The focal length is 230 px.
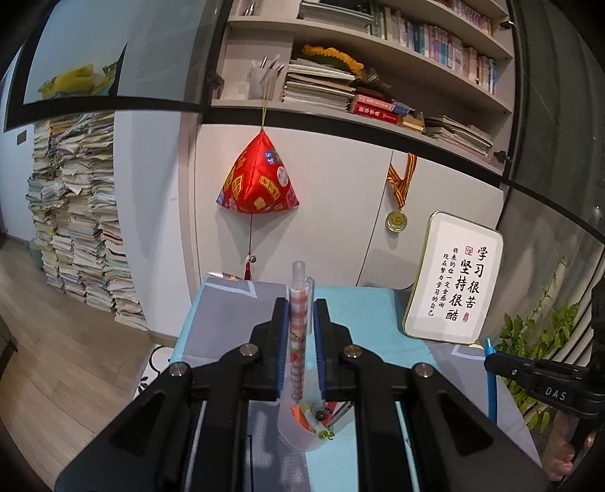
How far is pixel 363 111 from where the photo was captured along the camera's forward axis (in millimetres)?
518

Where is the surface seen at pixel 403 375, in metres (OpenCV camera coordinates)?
(0.036, 0.046, 0.069)

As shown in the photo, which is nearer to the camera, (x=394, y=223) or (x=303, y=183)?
(x=303, y=183)

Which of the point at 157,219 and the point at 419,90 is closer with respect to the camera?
the point at 157,219

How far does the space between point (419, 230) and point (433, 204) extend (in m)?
0.095

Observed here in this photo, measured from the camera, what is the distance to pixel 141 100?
241mm

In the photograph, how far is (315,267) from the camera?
27.84 inches

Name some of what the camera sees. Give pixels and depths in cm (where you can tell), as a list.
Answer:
- translucent pen cup [303,432]
- orange check insert [298,341]: 11.7 cm

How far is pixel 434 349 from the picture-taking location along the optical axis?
0.356 m

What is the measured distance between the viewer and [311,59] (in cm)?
53.8

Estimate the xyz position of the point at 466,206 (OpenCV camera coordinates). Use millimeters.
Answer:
(544, -137, 630)

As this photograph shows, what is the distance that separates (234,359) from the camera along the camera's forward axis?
7.2 centimetres

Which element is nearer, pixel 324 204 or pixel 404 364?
pixel 404 364

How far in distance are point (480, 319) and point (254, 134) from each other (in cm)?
66.4

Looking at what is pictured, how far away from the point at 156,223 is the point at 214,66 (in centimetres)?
45.1

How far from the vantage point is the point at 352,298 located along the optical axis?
469 millimetres

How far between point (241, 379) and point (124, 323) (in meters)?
1.142

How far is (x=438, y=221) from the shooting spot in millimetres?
372
